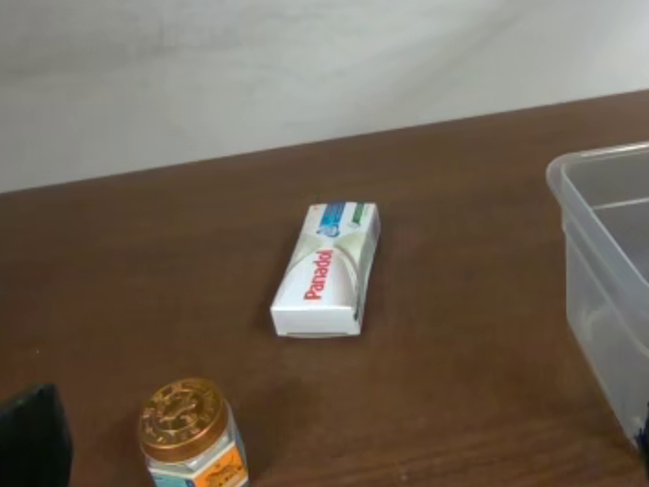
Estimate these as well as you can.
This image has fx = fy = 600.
To push the jar off the farther of the photo's left and right edges, which side of it do I poke, left or right? Left
If the gripper needs to retreat from the jar, does it go left or right from the camera's viewpoint? Right
